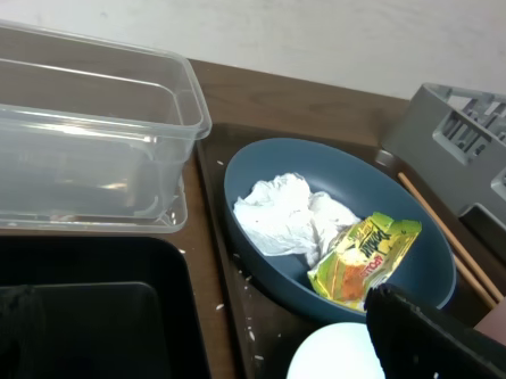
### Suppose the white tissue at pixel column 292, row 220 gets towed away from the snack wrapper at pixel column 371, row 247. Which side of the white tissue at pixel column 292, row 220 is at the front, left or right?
left

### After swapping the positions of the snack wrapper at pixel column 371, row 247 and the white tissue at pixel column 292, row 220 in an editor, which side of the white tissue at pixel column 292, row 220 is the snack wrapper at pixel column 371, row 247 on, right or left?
left

